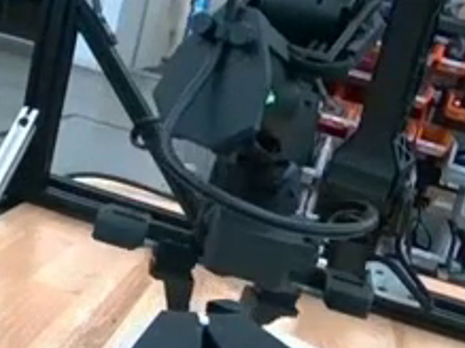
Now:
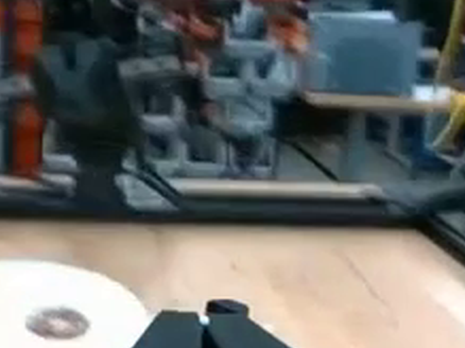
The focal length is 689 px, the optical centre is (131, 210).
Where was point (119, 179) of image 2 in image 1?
[371, 264]
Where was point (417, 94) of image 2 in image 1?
out of view
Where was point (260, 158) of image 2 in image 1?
out of view
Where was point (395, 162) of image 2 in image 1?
out of view
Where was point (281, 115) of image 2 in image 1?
out of view
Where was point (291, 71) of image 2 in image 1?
out of view
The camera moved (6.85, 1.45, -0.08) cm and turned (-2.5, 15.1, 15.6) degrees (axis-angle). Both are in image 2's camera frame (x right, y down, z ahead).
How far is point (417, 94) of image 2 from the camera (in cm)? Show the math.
Same point in image 1: out of view, so can't triangulate
Estimated depth: about 225.1 cm
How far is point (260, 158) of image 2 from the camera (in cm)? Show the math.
Same point in image 1: out of view, so can't triangulate
Estimated depth: about 232.7 cm
